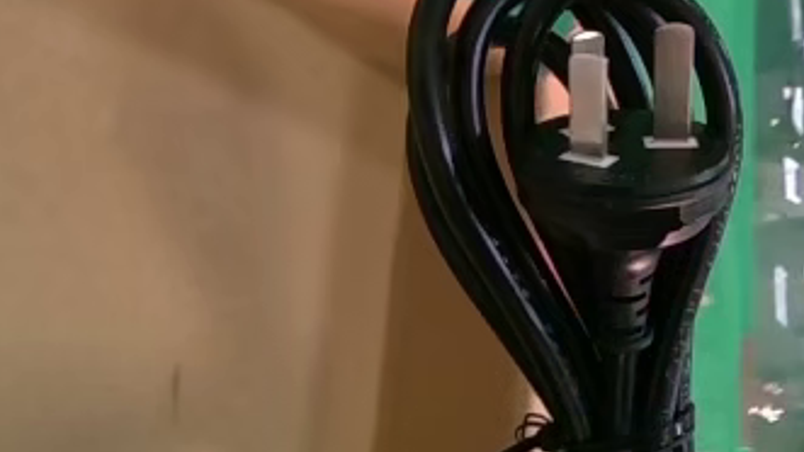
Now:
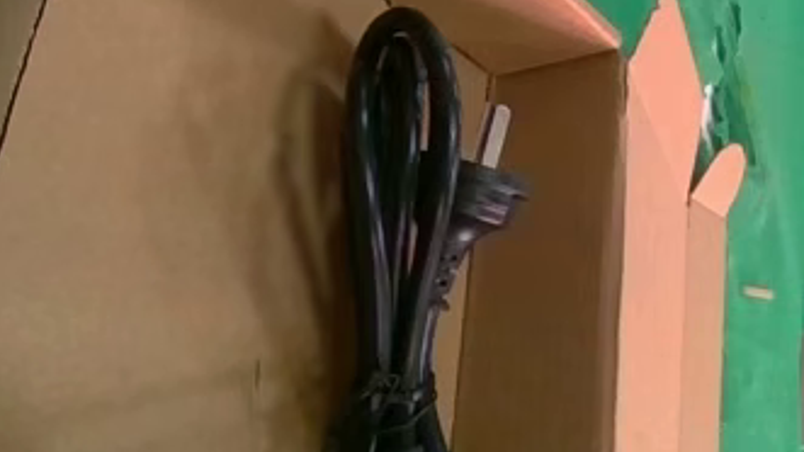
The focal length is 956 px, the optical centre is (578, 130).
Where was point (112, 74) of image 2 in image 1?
[27, 98]
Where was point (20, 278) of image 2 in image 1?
out of view
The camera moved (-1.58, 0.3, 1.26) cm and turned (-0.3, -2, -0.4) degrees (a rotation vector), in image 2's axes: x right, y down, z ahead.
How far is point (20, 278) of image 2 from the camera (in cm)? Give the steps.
In image 1: out of view, so can't triangulate
Depth: about 17.9 cm
